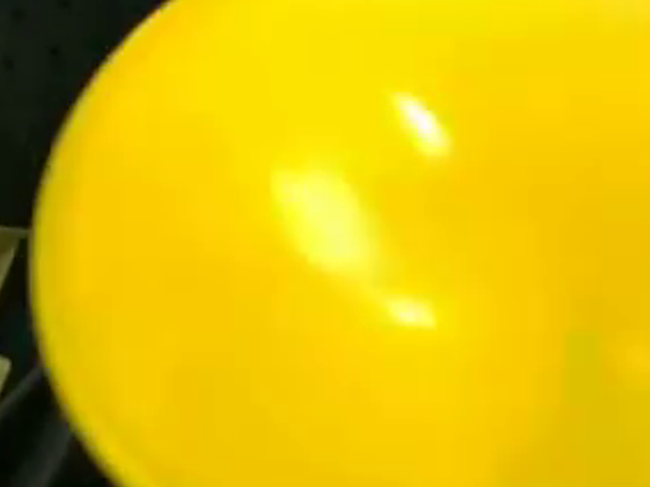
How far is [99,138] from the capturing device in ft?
0.274

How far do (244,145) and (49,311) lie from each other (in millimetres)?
27

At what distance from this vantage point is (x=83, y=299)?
0.074 m

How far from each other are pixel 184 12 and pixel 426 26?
1.09 inches

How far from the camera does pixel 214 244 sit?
0.264ft

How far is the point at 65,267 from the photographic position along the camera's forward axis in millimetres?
76

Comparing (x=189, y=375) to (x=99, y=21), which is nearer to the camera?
(x=189, y=375)

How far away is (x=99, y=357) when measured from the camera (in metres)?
0.072

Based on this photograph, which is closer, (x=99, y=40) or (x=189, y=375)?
(x=189, y=375)

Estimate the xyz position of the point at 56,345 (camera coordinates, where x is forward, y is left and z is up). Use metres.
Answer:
(0.072, 0.024, -0.010)

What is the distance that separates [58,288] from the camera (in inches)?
2.94

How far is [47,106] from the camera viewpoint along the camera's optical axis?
40.4cm

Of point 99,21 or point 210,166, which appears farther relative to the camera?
point 99,21

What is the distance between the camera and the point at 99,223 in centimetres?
7.9

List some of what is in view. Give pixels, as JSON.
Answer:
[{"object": "yellow lid", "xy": [430, 256]}]

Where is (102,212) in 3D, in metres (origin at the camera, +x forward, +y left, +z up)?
(0.079, 0.022, 0.003)

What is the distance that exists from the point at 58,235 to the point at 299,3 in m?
0.037
